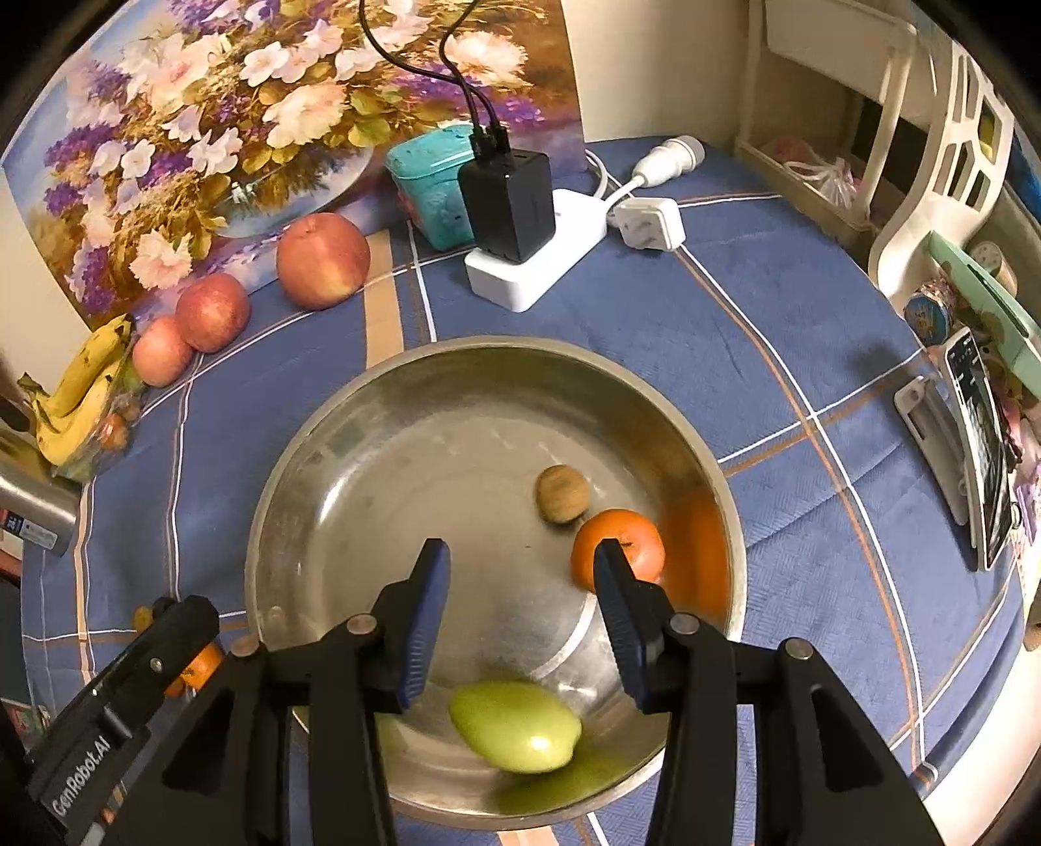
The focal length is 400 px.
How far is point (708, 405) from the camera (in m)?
0.202
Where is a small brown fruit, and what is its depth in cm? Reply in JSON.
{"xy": [561, 489], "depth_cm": 17.5}
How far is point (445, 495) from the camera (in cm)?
20.1
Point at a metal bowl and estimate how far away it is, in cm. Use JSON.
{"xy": [439, 442], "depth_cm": 21.2}
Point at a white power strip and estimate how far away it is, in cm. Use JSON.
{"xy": [511, 286], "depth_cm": 23.3}
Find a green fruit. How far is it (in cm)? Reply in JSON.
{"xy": [514, 723], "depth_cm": 11.8}
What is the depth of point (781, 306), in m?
0.227
